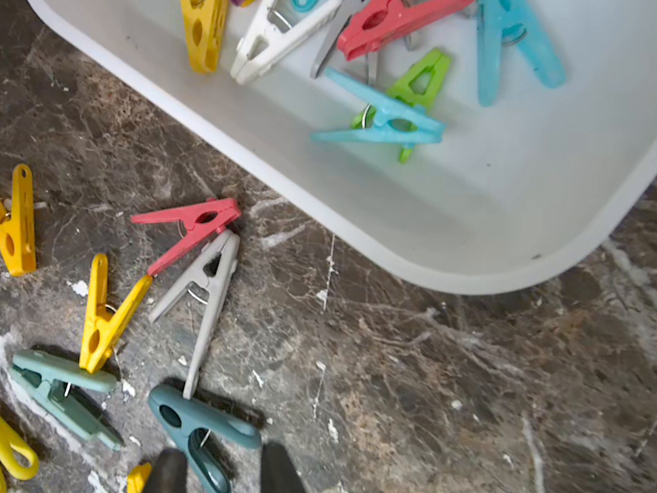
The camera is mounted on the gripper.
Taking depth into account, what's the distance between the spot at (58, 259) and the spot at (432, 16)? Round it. approximately 21 cm
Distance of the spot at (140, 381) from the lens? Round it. approximately 21 cm
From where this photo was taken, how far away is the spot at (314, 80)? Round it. approximately 21 cm
